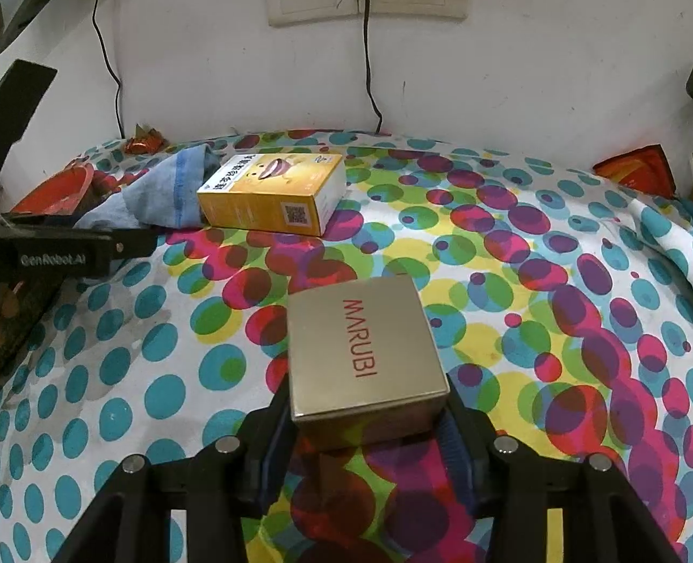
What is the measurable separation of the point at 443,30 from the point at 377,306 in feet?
0.761

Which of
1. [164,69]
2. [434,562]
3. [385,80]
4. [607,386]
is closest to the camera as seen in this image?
[434,562]

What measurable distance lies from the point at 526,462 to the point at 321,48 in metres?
0.308

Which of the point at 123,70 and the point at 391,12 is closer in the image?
the point at 391,12

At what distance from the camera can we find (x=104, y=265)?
127 millimetres

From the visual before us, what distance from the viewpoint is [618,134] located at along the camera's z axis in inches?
7.46

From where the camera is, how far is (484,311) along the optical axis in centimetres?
14.5

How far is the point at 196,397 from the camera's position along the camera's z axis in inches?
5.15

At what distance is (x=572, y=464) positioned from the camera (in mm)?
62

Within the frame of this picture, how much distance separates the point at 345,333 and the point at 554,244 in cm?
15.0

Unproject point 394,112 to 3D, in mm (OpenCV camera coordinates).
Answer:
(41, -150, 263)

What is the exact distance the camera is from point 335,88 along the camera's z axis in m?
0.262

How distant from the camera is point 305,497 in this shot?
100 millimetres

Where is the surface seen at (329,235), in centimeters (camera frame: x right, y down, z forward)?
(-1.0, -2.7, 19.3)

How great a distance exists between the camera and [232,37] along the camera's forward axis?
242mm

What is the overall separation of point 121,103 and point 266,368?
0.446 meters

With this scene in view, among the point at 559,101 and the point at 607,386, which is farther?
the point at 559,101
